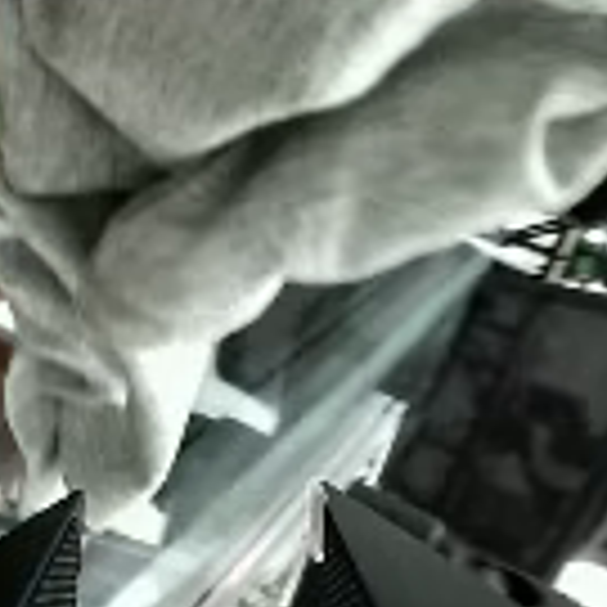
Q: For this photo, is the point at (361,496) or the point at (263,415) closer to the camera?
A: point at (263,415)
Q: If I'm looking through this camera, how far away is the point at (213,595)? Report lengths in cm. Number only.
A: 59.3
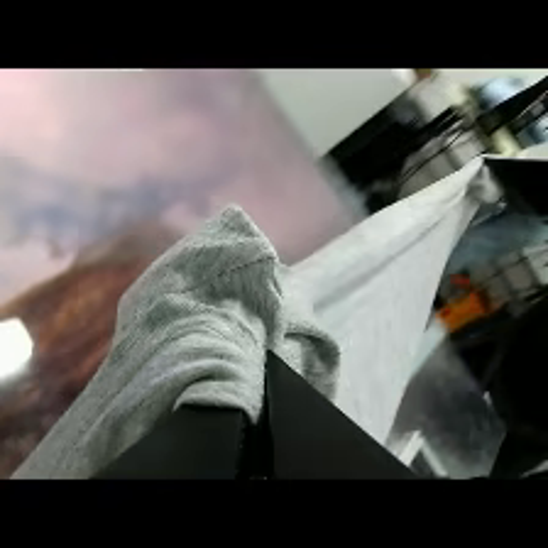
Q: For this photo, is the point at (292,218) or the point at (385,84) closer to the camera?
A: point at (292,218)
Q: If I'm looking through this camera, how far away is the point at (45,211)? Report lengths in cm. Number only.
A: 65.7
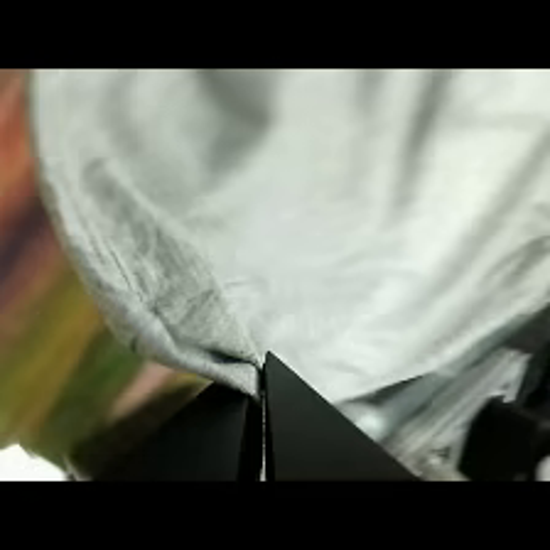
Q: For this photo, is the point at (374,418) or the point at (472,364) closer to the camera?
A: point at (374,418)
Q: If I'm looking through this camera, how far away is the point at (504,433)? Report lengths in cm. Number only.
A: 68.7
